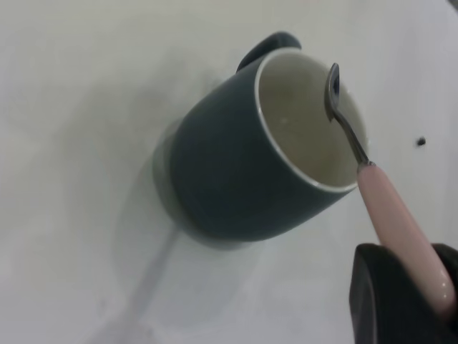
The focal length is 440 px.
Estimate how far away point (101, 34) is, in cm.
28.5
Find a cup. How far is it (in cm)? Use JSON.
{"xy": [261, 161], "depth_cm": 20.5}
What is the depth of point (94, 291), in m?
0.22
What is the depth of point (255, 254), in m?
0.29
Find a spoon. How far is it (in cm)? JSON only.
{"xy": [433, 284], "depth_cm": 10.1}
